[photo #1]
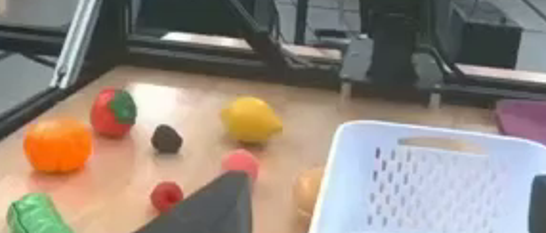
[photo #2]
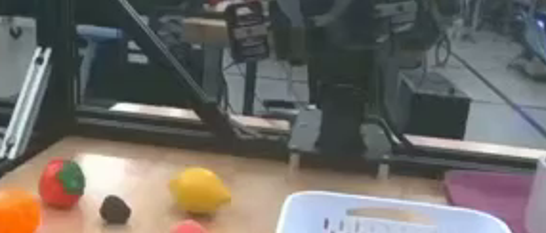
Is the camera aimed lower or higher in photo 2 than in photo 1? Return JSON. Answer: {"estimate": "higher"}
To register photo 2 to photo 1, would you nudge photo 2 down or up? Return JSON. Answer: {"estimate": "up"}
